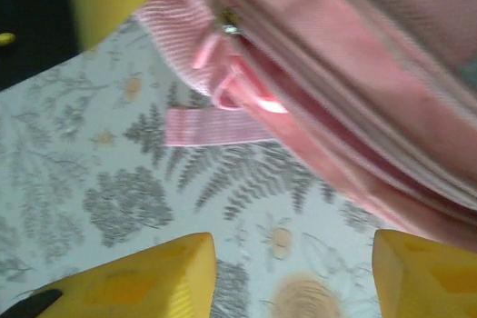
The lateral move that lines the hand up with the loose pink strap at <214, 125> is 0.049 m to the left.
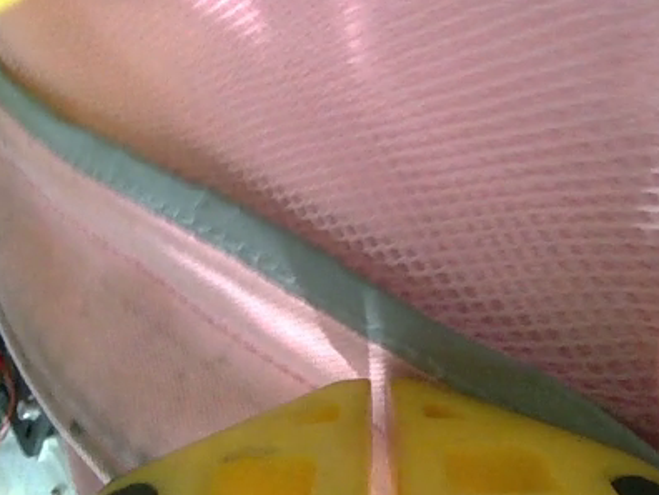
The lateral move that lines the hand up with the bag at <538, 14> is 0.017 m to the right.
